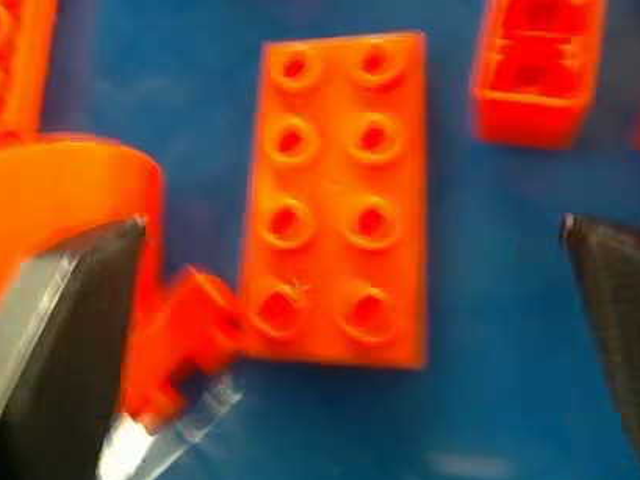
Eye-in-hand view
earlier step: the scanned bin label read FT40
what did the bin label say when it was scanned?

the bin label read FT40.

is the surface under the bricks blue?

yes, it is

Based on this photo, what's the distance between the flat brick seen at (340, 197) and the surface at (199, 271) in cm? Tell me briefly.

My estimate is 4 centimeters.

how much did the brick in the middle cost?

can't tell from the photo

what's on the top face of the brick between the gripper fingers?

round studs with hollow centers

